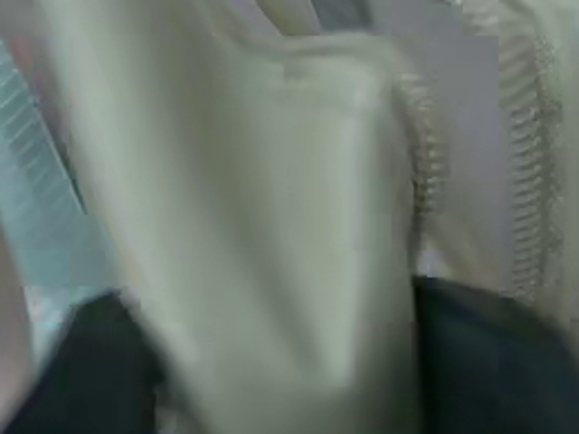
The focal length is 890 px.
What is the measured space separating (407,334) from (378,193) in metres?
0.01

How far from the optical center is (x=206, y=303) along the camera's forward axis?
7.7 cm

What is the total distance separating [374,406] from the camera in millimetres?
80

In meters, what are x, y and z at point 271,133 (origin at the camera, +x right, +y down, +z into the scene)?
(-0.002, -0.009, 0.091)

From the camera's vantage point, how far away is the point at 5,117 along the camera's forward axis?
17.8 centimetres

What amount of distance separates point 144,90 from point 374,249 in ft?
0.09

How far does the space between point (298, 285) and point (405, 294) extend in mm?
10

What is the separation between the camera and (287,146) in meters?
0.09

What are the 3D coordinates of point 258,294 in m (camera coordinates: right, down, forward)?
(-0.003, 0.007, 0.080)

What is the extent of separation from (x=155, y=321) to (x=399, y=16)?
0.04 meters

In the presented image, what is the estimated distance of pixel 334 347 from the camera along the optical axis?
0.08 metres

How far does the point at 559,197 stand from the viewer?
0.09 meters

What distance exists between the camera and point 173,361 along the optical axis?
7.4 centimetres

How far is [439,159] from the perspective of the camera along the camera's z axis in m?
0.09

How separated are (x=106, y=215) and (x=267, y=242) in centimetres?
1.6

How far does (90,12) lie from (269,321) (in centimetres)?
3.7

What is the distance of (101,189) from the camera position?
84mm

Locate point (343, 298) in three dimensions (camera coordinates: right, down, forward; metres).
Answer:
(0.005, 0.007, 0.081)
